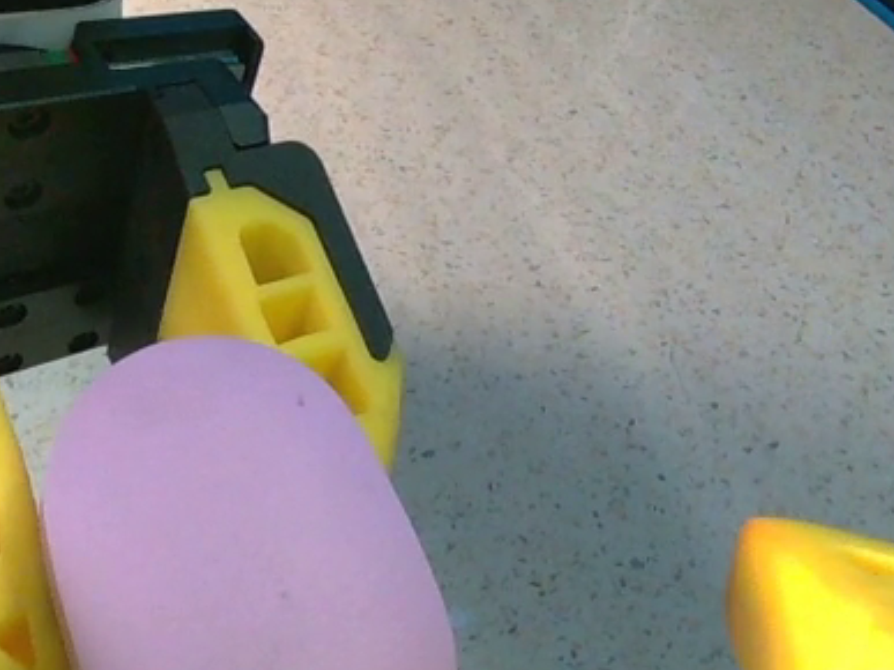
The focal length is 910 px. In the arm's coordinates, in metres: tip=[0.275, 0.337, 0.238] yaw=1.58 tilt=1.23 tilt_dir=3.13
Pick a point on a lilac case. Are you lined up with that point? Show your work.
Lilac case: at (252, 571)
Where the gripper would land, going straight down: (345, 592)
Gap right in the picture ≈ -0.010 m
Gap up in the picture ≈ 0.001 m
Picture right, in the arm's axes = (cos(yaw), sin(yaw)) = (cos(1.58), sin(1.58)) = (-0.009, 1.000)
Picture up, in the arm's axes = (-sin(yaw), cos(yaw)) = (-1.000, -0.009)
Move = gap right * picture right + gap up * picture up = -0.010 * (-0.009, 1.000) + 0.001 * (-1.000, -0.009) = (-0.001, -0.010) m
New position = tip + move = (0.275, 0.337) + (-0.001, -0.010) = (0.274, 0.327) m
Distance to move = sqrt((-0.001)^2 + (-0.010)^2) = 0.010 m
Lined up (within 0.02 m)? 0.010 < 0.02, so yes
